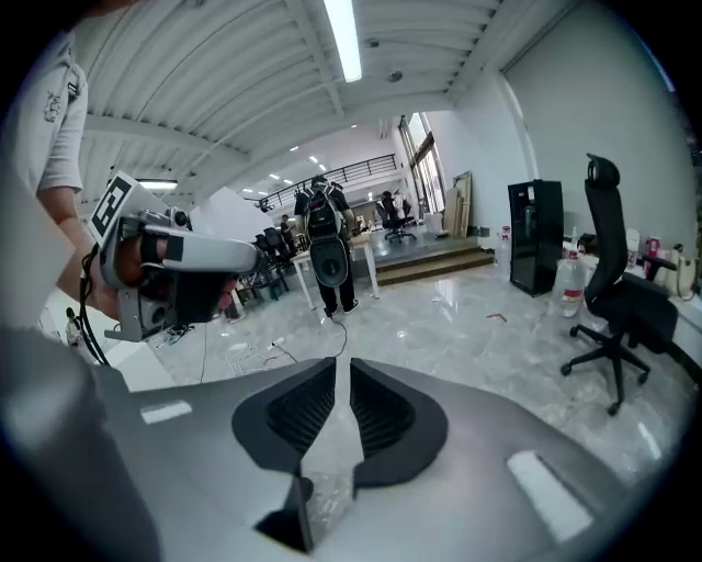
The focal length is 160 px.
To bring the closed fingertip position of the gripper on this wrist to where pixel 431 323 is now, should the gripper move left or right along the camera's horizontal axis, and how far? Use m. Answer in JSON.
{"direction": "right", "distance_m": 0.763}

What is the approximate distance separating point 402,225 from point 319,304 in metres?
2.80

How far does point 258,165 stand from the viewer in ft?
8.74

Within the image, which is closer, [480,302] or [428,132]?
[480,302]

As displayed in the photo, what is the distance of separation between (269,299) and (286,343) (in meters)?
1.87

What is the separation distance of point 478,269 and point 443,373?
1.85m

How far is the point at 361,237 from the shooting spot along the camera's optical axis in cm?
214.5

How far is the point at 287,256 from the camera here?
392.1 cm

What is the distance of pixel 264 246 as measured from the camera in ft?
12.60

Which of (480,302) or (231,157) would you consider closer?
(480,302)

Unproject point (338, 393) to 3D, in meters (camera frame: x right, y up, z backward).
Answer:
(-0.059, -0.770, -0.965)

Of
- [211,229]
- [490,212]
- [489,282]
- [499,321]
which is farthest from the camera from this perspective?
[211,229]

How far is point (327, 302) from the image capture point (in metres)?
2.01

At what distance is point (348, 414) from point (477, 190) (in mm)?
3577

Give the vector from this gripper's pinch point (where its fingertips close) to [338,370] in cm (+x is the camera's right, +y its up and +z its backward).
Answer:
(-6.1, -65.5, -105.3)

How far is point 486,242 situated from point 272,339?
3.63 m

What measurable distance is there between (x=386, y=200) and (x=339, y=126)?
1966 mm

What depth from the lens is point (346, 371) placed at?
1.13m

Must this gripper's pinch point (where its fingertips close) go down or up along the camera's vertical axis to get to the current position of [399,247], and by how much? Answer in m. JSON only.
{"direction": "up", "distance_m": 0.673}

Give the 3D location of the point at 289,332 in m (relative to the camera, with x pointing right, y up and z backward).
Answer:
(-0.700, -0.660, -1.878)

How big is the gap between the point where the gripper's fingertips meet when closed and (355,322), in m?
1.69

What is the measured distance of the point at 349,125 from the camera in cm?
220.5

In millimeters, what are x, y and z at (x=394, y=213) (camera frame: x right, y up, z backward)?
(1117, 1517, -3719)

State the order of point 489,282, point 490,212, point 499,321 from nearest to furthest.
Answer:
1. point 499,321
2. point 489,282
3. point 490,212

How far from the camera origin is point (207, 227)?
3.19 meters

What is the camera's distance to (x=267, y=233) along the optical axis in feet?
11.65
